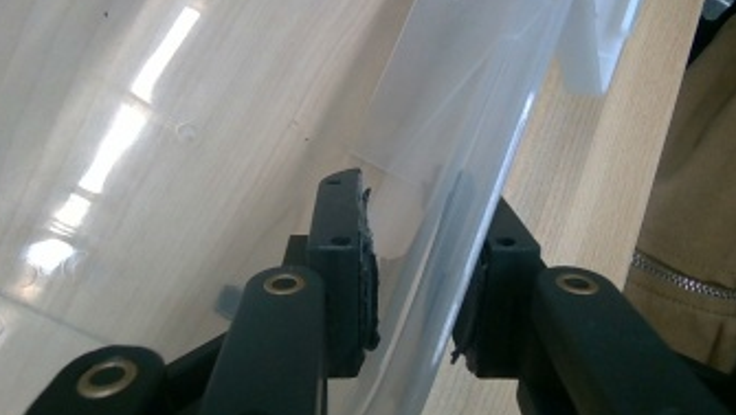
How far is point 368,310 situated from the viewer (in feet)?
0.29

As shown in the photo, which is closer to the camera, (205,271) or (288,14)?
(205,271)

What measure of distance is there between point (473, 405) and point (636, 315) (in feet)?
0.35

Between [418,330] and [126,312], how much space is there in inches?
4.24

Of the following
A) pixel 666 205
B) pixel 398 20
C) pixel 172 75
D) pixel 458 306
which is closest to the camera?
pixel 458 306

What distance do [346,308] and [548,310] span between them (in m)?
0.03

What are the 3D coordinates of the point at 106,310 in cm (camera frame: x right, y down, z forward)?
(-8.2, 3.3, 14.9)

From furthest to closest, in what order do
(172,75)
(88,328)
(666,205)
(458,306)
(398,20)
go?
(666,205) > (398,20) > (172,75) > (88,328) > (458,306)

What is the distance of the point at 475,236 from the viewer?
0.08 metres

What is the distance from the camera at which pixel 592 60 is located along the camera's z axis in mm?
125

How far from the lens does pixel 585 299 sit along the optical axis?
7.1 cm

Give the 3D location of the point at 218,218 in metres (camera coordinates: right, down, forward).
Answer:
(-0.050, 0.004, 0.161)

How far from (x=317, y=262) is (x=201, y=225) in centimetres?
9.0

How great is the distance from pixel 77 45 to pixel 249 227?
0.09 m

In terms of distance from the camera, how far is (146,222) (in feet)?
0.51

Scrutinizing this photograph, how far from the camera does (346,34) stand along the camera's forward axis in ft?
0.61

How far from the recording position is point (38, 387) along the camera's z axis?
0.14 metres

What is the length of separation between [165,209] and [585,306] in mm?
134

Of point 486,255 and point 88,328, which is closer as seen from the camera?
point 486,255

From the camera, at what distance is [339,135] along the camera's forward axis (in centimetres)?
17.5

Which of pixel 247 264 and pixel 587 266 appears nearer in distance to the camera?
pixel 247 264

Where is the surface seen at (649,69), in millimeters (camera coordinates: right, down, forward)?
(122, -60, 207)

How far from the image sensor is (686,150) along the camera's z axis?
240 mm
